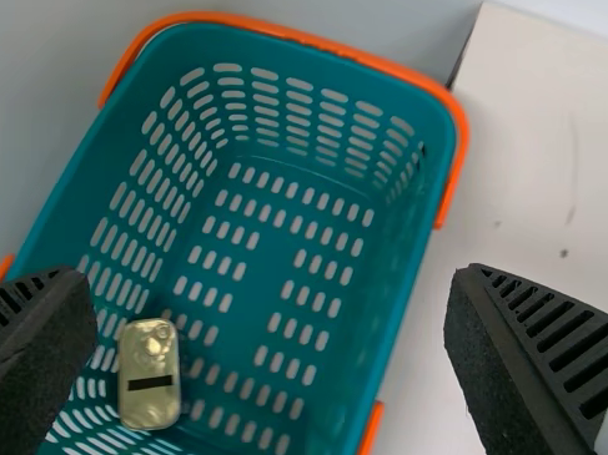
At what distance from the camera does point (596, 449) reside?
0.213 ft

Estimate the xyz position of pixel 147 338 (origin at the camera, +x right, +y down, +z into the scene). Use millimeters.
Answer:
(-149, 106, 462)

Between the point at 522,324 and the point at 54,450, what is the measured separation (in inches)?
13.76

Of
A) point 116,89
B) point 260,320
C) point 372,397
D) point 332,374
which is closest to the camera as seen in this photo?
point 372,397

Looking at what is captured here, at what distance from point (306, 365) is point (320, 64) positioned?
0.29m

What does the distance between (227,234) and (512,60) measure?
1.106 ft

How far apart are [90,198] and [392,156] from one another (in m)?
0.27

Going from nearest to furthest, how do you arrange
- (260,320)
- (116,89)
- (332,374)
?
(116,89), (332,374), (260,320)

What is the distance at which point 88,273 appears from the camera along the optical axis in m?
0.40

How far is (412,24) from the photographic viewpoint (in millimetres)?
535

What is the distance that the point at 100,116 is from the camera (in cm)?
36.3

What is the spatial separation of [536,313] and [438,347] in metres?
0.29

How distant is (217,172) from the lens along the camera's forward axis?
56.1 cm

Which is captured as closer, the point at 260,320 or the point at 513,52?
the point at 513,52

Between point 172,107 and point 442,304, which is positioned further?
point 172,107

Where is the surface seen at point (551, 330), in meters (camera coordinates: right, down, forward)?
(0.045, 0.019, 0.088)

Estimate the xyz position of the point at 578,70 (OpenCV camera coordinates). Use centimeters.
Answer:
(25.5, -14.6, 44.9)

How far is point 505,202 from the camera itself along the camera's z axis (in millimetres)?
409

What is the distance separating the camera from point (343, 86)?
16.88 inches

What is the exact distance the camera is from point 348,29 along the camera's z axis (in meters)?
0.58

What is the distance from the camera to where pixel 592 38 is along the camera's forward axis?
1.512 feet

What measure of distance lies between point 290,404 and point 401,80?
32.5 cm

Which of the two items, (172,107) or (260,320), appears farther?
(260,320)
